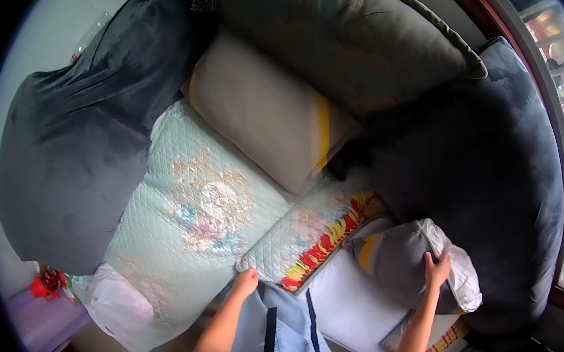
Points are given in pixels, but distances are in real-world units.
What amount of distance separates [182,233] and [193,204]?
0.14m

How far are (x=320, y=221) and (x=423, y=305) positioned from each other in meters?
0.46

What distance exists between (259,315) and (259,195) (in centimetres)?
41.4

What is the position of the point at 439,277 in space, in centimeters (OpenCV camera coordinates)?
(40.8, 26.5, 38.2)

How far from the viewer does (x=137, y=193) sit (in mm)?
741

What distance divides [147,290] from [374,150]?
1.12 m

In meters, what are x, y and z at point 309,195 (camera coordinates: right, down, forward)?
(0.099, 0.070, 0.746)

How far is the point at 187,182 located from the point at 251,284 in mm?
430

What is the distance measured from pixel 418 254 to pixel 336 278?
32.2 cm

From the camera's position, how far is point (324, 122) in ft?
1.92

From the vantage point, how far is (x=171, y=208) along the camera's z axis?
730mm

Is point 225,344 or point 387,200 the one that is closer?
point 225,344

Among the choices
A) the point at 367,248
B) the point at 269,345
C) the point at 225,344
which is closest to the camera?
the point at 225,344

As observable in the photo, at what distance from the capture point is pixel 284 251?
2.374 ft

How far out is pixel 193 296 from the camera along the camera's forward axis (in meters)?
0.74

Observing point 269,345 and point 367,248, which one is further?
point 367,248

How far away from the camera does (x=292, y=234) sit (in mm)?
734

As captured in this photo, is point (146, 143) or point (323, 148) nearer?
point (323, 148)

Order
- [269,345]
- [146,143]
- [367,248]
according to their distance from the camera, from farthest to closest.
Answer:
[146,143] → [367,248] → [269,345]

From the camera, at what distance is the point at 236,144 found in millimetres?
687

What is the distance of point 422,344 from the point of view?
0.866 ft

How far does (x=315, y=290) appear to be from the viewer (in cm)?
67.4

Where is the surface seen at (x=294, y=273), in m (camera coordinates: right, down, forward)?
(0.042, 0.363, 0.714)
